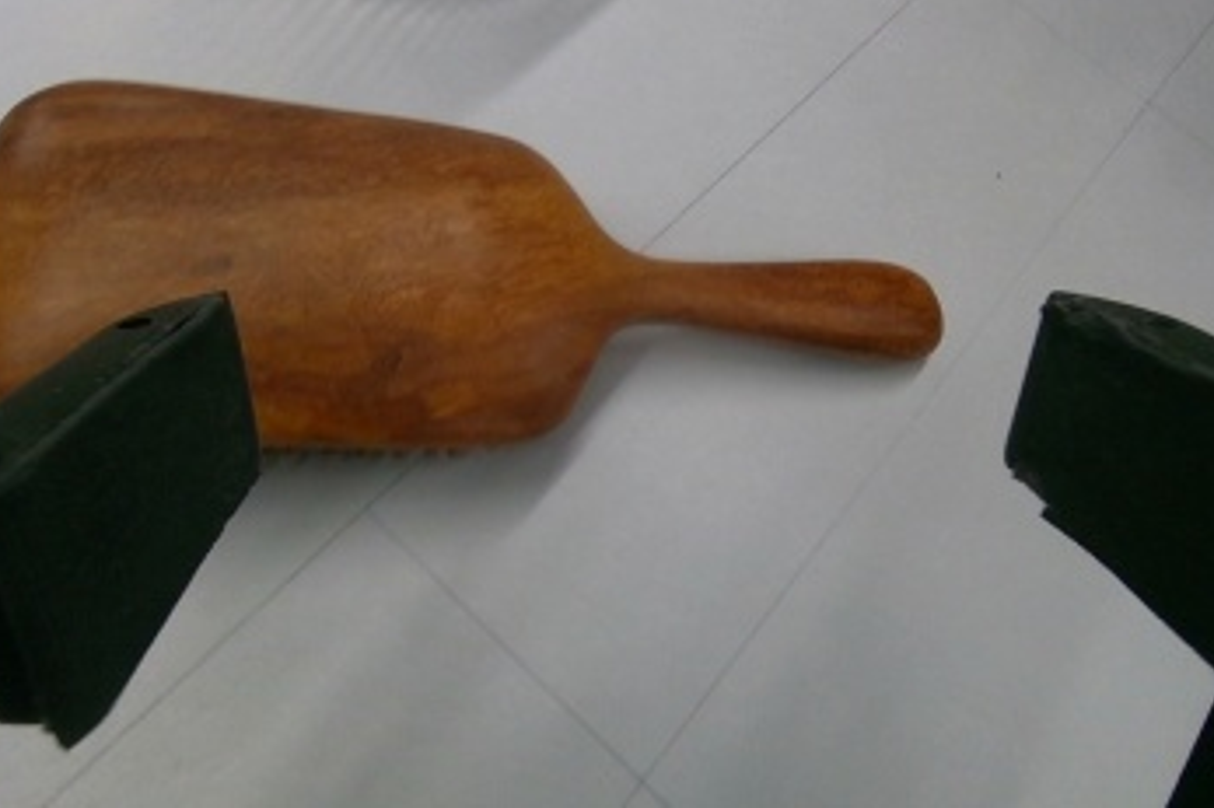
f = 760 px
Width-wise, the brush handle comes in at 0.9 inches.
